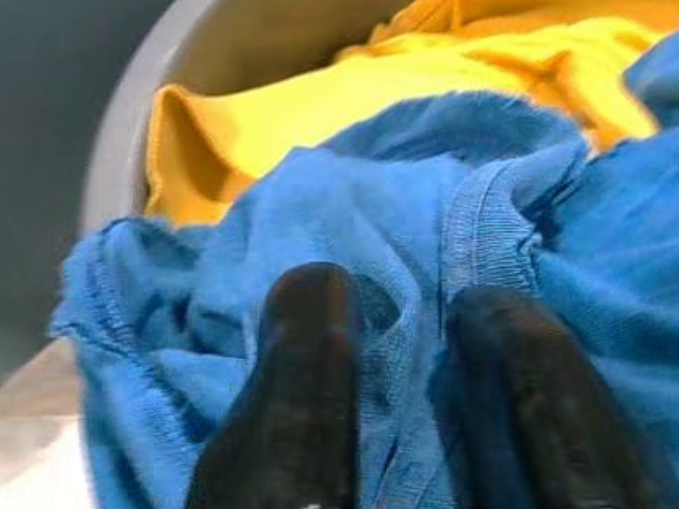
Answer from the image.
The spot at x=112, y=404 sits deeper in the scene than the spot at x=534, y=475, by 5 centimeters.
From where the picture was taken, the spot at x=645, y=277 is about 11 centimeters away.
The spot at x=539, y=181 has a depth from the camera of 14 centimeters.
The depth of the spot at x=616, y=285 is 12 centimeters.
